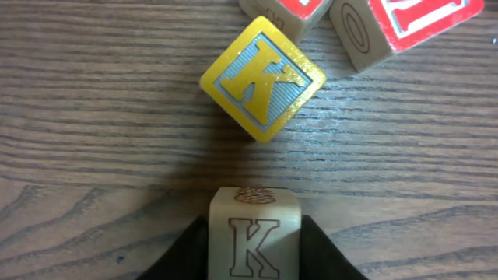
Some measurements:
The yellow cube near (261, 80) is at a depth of 79 millimetres.
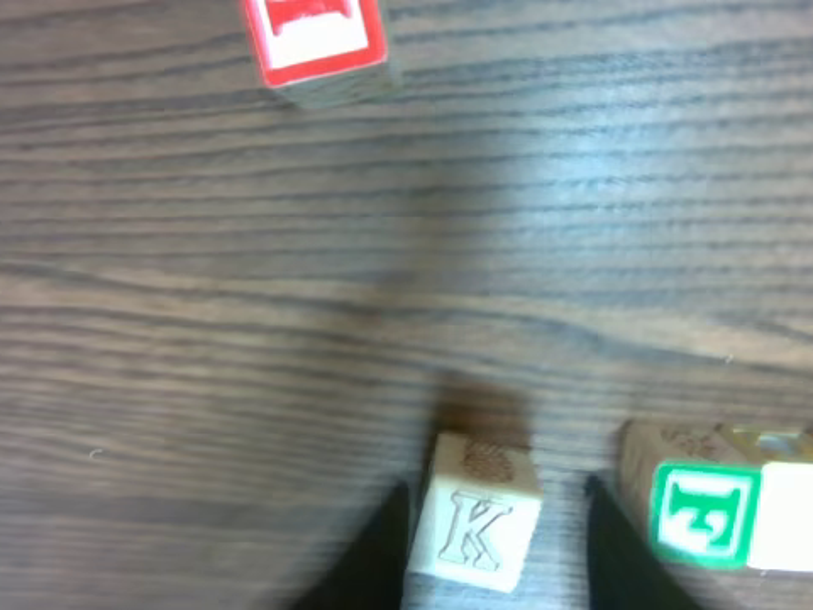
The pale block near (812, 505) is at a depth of 148 millimetres.
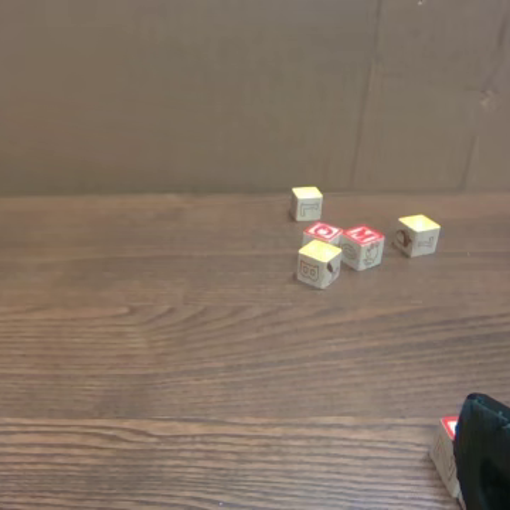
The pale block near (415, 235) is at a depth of 451 millimetres.
